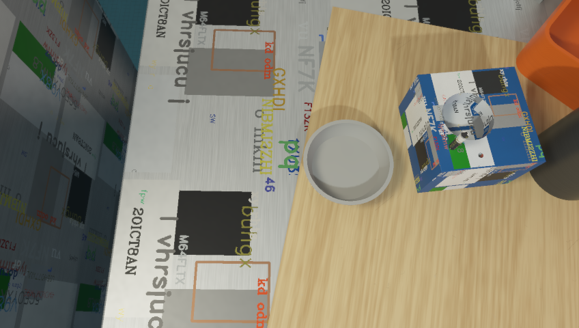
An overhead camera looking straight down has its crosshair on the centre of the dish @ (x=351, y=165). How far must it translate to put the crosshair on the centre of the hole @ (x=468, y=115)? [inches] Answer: 4
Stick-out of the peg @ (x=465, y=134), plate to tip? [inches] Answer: 1
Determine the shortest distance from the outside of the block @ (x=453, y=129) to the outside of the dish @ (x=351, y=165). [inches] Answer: 1
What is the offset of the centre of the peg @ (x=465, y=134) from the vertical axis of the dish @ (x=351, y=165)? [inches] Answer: 3
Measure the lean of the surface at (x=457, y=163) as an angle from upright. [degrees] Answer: 90
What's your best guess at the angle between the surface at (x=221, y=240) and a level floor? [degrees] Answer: 0
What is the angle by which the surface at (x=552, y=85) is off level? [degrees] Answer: 90
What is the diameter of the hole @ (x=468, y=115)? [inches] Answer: 2
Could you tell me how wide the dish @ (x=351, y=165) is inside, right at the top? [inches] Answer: 3
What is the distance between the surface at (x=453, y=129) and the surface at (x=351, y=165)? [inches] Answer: 4
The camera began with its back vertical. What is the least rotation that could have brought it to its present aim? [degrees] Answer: 70
